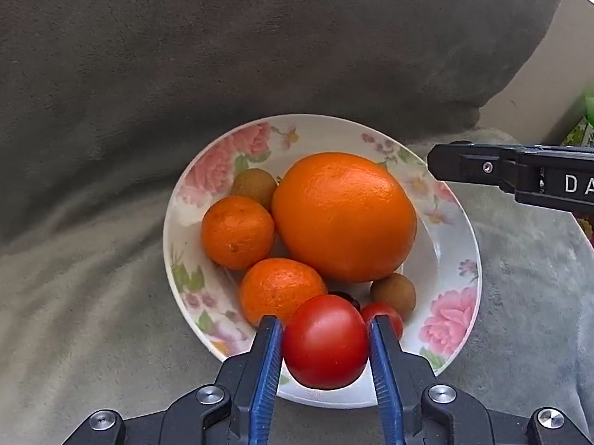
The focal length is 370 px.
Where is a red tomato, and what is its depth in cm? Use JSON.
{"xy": [325, 342], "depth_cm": 10.6}
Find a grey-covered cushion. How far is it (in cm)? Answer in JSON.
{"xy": [214, 16], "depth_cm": 15.1}
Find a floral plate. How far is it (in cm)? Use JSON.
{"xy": [451, 312], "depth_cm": 19.1}
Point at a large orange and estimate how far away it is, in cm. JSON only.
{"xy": [345, 217], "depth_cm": 16.5}
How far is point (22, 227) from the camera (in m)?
0.176
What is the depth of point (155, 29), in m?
0.141
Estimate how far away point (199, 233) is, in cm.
17.9
